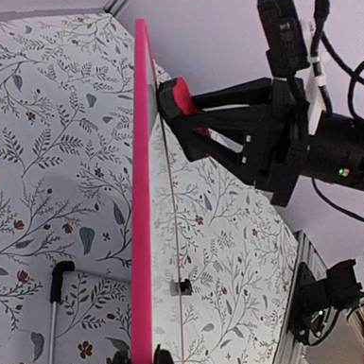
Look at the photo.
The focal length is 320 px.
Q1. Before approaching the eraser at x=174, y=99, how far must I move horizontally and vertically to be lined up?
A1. 2.4 cm to the right, 5.4 cm up

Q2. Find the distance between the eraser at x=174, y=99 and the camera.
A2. 23.5 cm

